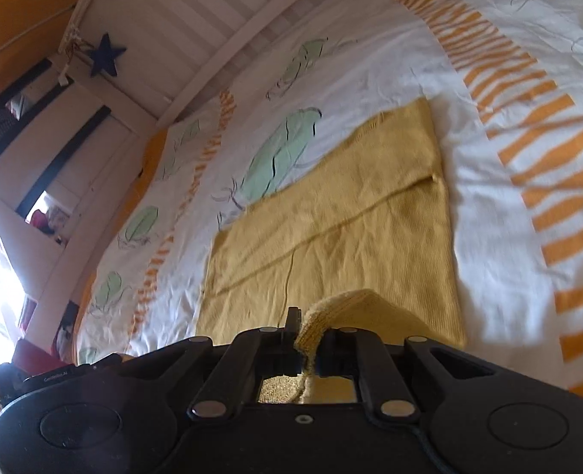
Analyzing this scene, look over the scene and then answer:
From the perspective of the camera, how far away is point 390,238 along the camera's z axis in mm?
270

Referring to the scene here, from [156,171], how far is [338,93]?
972 millimetres

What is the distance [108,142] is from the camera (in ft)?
4.241

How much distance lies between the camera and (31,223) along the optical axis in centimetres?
97.1

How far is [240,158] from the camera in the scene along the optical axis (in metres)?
0.794

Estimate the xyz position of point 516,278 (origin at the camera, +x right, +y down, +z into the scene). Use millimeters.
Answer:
(143, 27, 167)

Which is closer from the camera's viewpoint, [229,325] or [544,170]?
[544,170]

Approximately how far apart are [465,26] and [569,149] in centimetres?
34.3

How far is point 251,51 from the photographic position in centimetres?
118.4

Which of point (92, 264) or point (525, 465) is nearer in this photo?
point (525, 465)

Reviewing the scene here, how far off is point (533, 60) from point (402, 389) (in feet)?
1.203

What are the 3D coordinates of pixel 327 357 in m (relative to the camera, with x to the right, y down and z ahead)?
(0.012, 0.041, 0.104)

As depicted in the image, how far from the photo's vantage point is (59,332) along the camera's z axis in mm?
920

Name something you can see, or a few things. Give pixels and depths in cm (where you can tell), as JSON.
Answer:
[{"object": "thin loose thread", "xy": [286, 289]}, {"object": "dark blue star", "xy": [107, 53], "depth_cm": 117.9}]

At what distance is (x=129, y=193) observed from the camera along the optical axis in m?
1.285

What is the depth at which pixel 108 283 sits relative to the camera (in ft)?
2.812

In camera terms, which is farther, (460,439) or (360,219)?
(360,219)

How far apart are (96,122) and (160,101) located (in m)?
0.350
